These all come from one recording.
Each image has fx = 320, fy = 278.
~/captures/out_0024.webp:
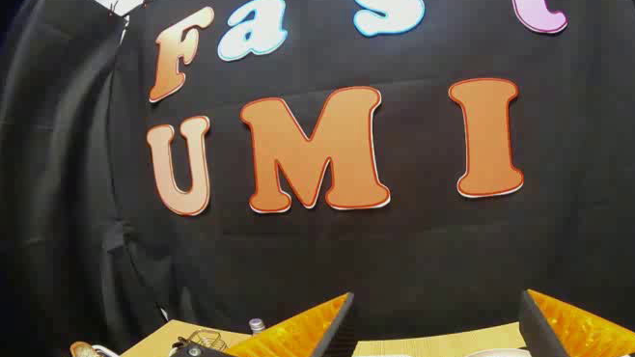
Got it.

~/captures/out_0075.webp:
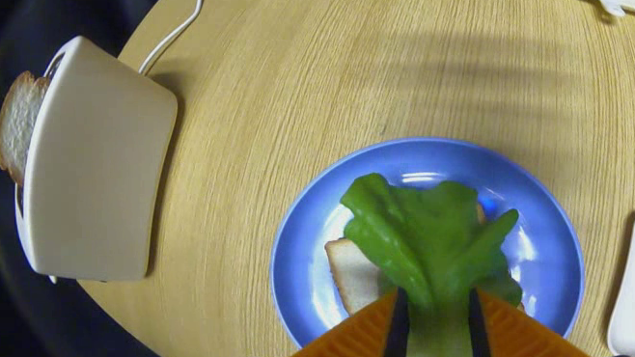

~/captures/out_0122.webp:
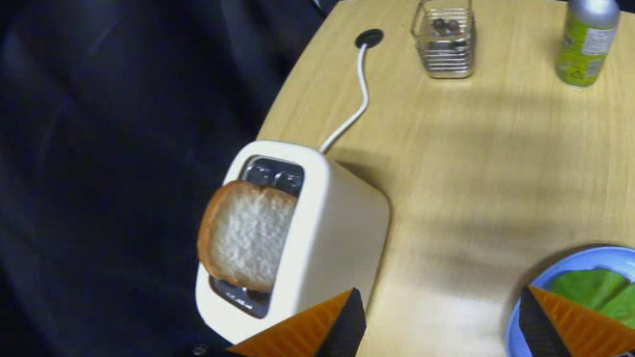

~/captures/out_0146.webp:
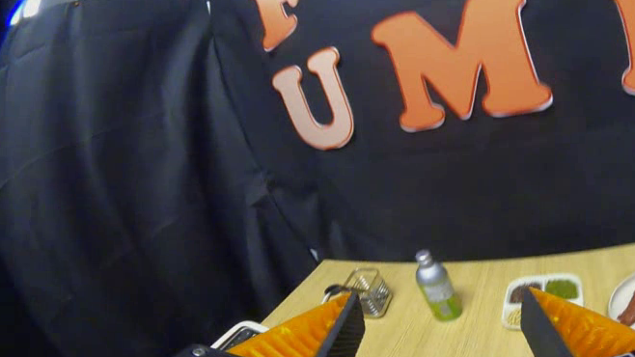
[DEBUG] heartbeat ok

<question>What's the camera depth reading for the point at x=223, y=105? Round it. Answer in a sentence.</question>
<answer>From the viewpoint of this photo, the point at x=223, y=105 is 121cm away.</answer>
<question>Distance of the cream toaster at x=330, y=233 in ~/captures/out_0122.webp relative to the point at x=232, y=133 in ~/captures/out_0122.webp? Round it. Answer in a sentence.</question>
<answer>Measured in 3D, the distance from the point at x=232, y=133 in ~/captures/out_0122.webp to the cream toaster at x=330, y=233 in ~/captures/out_0122.webp is 74cm.</answer>
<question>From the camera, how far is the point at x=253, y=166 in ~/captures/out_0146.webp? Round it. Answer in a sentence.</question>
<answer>Looking through the camera, the point at x=253, y=166 in ~/captures/out_0146.webp is about 128cm away.</answer>
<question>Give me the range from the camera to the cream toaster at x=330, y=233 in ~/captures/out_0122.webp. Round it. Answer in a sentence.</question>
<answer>The cream toaster at x=330, y=233 in ~/captures/out_0122.webp is at a depth of 27cm.</answer>
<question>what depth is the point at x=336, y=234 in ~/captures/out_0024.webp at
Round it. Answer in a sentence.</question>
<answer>Judging by eye, the point at x=336, y=234 in ~/captures/out_0024.webp is 78cm from the camera.</answer>
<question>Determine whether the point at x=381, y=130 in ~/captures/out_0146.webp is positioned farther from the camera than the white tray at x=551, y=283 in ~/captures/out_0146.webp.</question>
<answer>yep</answer>
